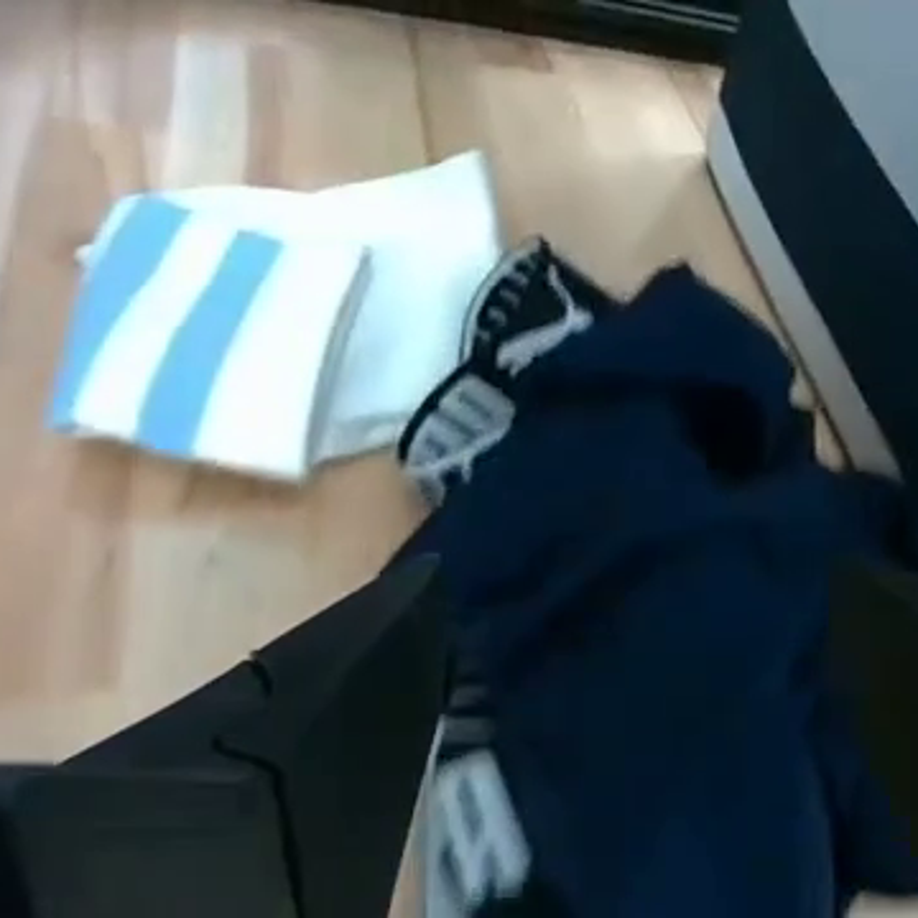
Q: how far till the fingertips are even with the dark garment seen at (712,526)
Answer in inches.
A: 3 in
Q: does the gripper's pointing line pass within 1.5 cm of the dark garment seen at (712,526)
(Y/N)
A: N
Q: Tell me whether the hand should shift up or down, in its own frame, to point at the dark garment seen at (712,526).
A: down
